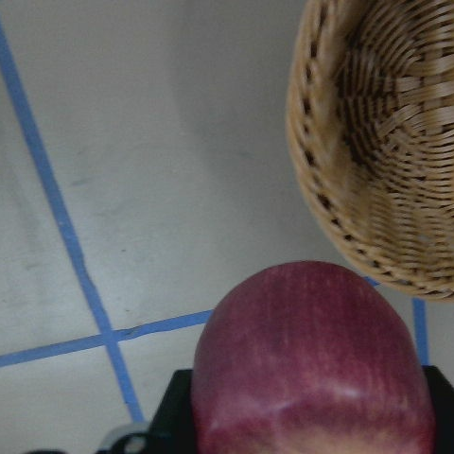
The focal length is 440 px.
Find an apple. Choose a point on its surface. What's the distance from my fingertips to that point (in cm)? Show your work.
Where the fingertips would meet: pixel (304, 386), depth ~ 16.0 cm
Apple: pixel (305, 368), depth ~ 11.1 cm
Ahead = object depth - fingertip depth = 11.1 - 16.0 = -4.9 cm
Right of the fingertips ~ -0.3 cm
Down from the fingertips ~ -2.2 cm
Distance = sqrt(ahead**2 + right**2 + down**2) = sqrt((-4.9)**2 + (-0.3)**2 + (-2.2)**2) = 5.4 cm
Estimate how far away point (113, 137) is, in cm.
28.0
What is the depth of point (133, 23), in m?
0.258
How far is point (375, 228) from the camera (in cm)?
26.1
